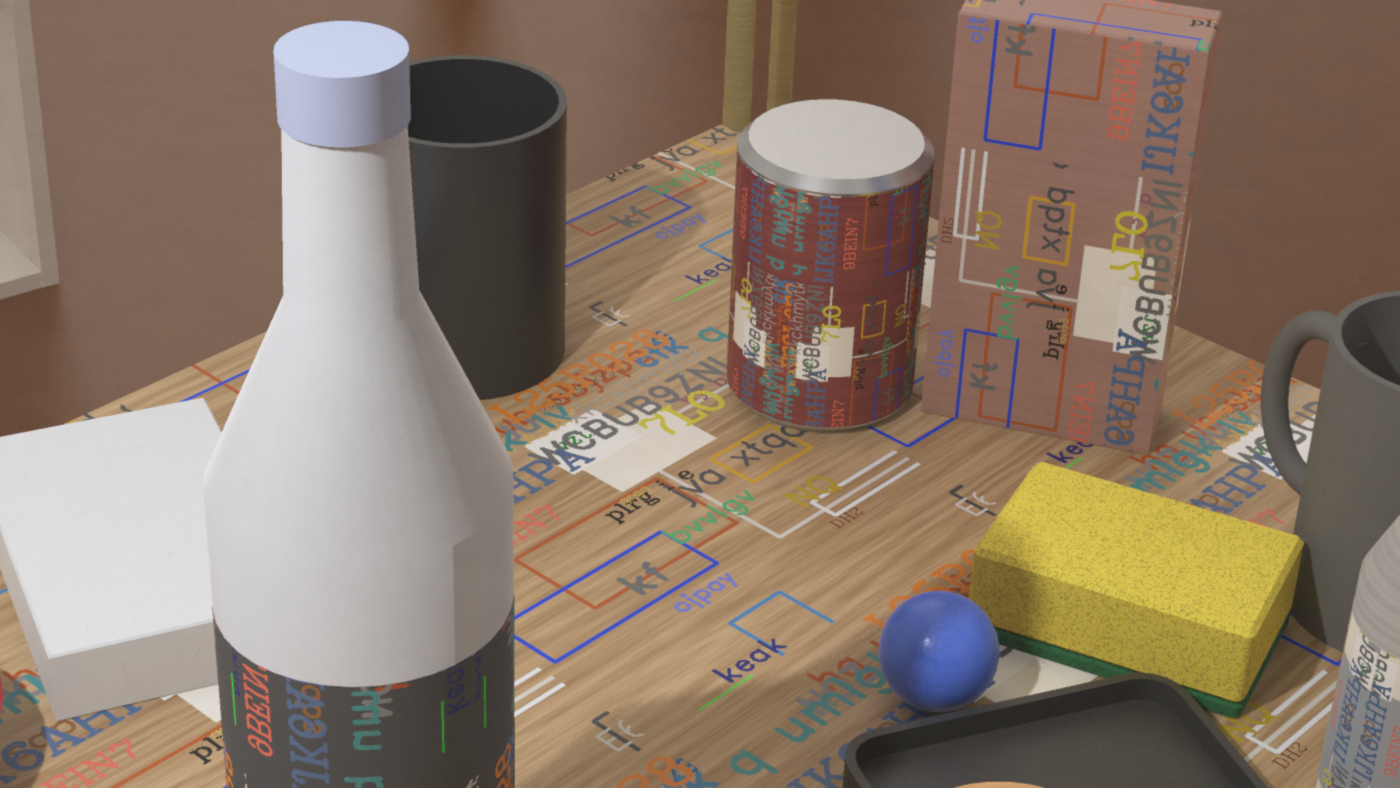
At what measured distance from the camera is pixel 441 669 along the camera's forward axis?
642mm

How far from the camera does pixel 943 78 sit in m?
3.197

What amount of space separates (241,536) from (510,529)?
6.7cm

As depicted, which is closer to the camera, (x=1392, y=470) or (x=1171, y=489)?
(x=1392, y=470)

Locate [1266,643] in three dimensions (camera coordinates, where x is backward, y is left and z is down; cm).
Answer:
(-88.4, -19.1, 8.4)

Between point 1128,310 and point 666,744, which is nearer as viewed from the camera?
point 666,744

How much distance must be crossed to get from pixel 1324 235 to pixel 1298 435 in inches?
75.96

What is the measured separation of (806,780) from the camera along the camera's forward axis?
84.1cm

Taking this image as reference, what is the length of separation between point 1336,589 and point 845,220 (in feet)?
0.717

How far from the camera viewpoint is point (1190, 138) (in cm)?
93.6

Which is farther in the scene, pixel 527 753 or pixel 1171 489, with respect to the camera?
pixel 1171 489

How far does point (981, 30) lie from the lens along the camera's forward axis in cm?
93.9

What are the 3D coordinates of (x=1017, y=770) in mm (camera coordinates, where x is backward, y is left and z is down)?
(-844, -102, 121)

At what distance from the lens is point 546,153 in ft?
3.237

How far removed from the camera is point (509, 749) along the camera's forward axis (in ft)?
2.249

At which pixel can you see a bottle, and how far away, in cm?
(358,476), 61.4 cm

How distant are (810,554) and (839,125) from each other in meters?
0.166

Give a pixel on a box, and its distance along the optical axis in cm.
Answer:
(1066, 214), 96.6 cm

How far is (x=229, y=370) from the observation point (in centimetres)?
103.7
